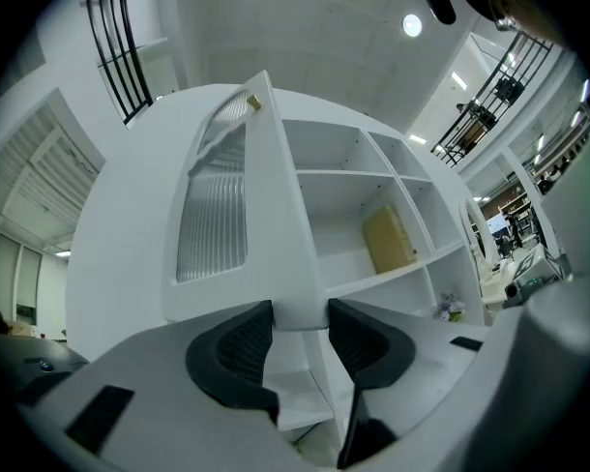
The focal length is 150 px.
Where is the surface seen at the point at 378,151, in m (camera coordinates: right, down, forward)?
(0.354, -0.358, 0.510)

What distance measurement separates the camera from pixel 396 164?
0.694m

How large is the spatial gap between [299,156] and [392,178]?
1.449ft

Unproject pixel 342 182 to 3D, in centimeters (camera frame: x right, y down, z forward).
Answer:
(15.9, -17.8, 45.1)

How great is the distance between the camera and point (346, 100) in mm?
3094

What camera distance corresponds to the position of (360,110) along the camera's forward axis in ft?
10.972

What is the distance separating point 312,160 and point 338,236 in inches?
16.63

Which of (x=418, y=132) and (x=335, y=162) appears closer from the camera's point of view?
(x=335, y=162)

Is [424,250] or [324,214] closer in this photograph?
[424,250]

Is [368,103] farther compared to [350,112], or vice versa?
[368,103]

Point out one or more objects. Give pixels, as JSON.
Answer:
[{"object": "door", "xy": [221, 217]}]

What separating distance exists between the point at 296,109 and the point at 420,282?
1.549 meters

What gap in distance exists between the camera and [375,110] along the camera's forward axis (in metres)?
3.305

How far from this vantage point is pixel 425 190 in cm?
55.4

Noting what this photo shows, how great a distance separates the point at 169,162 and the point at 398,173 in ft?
4.304

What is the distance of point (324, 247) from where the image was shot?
575 mm

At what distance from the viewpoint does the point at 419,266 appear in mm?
327

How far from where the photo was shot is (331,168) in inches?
28.83
